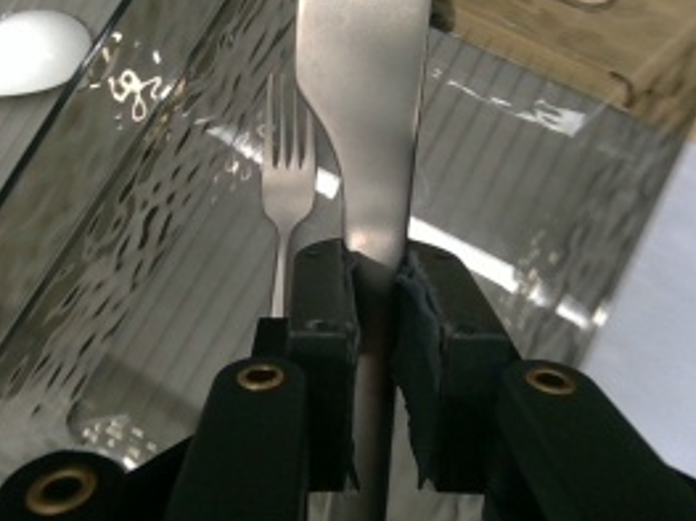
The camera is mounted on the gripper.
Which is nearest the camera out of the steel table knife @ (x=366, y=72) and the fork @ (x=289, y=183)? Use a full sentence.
Of the fork @ (x=289, y=183) and the steel table knife @ (x=366, y=72), the one nearer the lens is the steel table knife.
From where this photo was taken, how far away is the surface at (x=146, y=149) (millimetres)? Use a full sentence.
The distance between the lens and the surface at (x=146, y=149) is 188 millimetres.
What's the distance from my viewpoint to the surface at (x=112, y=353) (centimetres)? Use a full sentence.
Measured from the camera, the surface at (x=112, y=353) is 23.9 centimetres away.
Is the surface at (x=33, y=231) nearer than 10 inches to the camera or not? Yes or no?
Yes.
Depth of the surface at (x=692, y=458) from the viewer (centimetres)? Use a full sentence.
Looking through the camera, the surface at (x=692, y=458) is about 23.4 centimetres away.
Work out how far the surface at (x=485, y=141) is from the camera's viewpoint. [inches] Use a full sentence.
The camera sees the surface at (x=485, y=141) at a depth of 10.1 inches.
